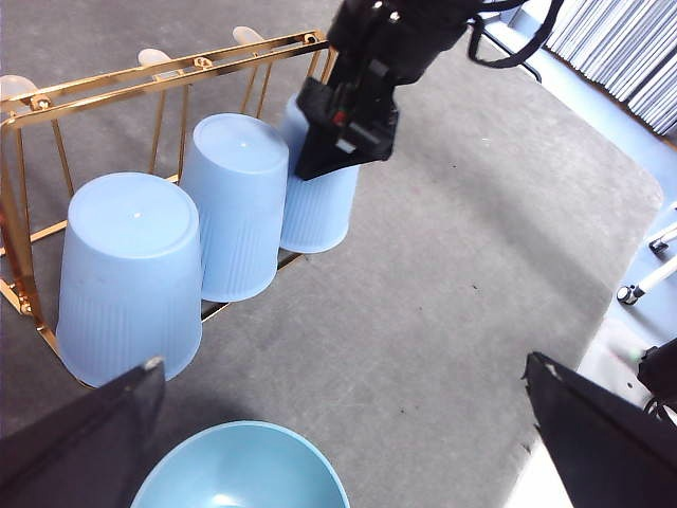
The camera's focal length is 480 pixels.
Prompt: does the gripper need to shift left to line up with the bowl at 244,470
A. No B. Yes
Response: B.

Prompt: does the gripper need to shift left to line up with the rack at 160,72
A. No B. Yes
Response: B.

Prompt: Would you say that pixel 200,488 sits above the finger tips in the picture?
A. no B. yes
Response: A.

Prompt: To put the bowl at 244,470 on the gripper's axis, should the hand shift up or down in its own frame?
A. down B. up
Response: A.

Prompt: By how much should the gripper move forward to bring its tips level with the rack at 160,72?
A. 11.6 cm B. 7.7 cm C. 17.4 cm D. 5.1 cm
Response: C.

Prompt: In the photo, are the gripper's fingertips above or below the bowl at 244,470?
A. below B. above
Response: B.

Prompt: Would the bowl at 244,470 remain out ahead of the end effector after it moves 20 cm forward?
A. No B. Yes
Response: A.

